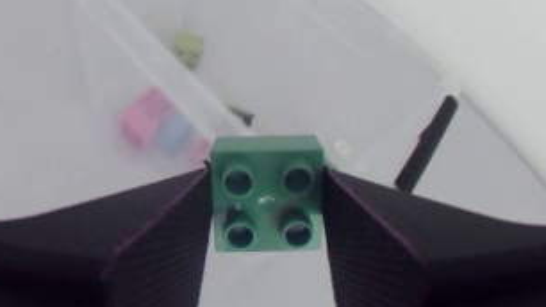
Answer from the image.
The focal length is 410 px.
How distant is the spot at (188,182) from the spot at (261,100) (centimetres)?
33.0 cm.

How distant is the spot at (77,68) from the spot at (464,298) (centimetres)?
41.9 cm.

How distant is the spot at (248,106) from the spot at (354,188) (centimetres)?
34.8 cm.

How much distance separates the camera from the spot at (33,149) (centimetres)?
32.3 cm.

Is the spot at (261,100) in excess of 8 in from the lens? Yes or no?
Yes.

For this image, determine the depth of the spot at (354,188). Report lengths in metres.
0.086 m.

